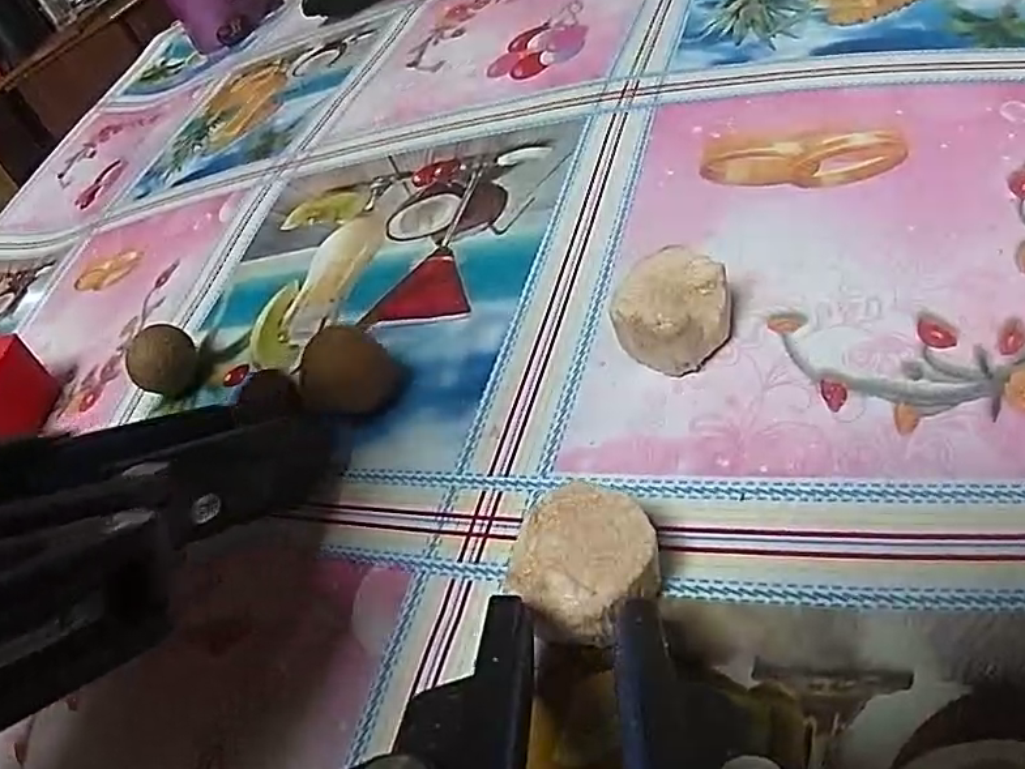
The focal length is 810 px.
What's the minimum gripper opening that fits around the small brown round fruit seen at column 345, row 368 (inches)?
To fit around the small brown round fruit seen at column 345, row 368, the fingers should spread 1.0in.
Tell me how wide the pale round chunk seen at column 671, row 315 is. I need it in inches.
Width-wise, the pale round chunk seen at column 671, row 315 comes in at 1.0in.
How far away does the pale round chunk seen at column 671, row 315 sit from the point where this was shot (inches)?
The pale round chunk seen at column 671, row 315 has a depth from the camera of 6.2in.
